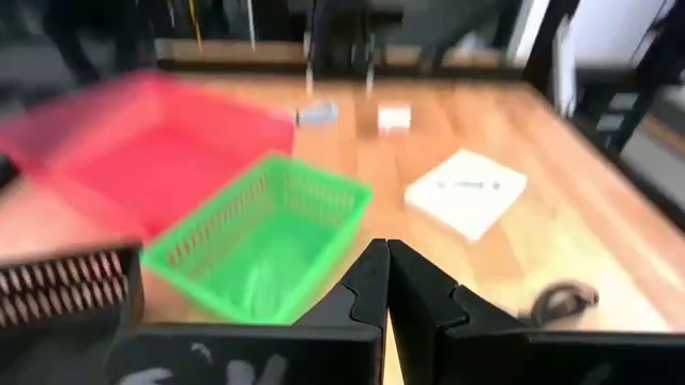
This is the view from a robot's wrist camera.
**Question:** Tell me whether the point at (394, 116) is closer to the camera than pixel (361, 64). (Y/N)
**Answer:** Y

**Question:** I'm trying to tell which is farther from the camera, pixel (530, 317) or pixel (303, 88).
**Answer:** pixel (303, 88)

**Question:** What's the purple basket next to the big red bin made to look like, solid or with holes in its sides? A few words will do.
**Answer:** It's green, with holes in its sides.

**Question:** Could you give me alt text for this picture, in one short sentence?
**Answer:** A blurry view over a black gripper of a wooden table with colourful bins and a few small items.

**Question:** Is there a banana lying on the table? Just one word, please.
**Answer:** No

**Question:** When you look at this photo, can you tell me which of the two, pixel (668, 82) or pixel (191, 155), is positioned farther away from the camera that took it?
**Answer:** pixel (668, 82)

